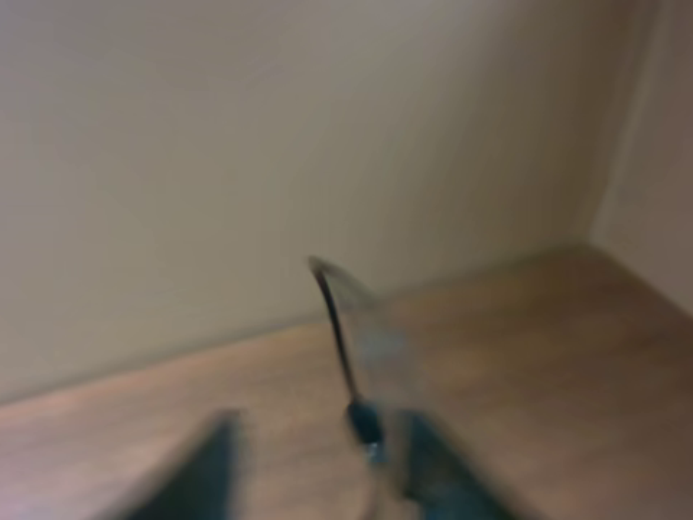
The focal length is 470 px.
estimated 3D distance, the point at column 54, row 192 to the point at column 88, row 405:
34.7 cm.
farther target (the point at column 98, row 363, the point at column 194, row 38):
The point at column 98, row 363.
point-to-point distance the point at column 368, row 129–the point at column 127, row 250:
35.4 cm.
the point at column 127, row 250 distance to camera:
60.3 cm.
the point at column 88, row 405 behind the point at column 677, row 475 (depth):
16.4 cm.
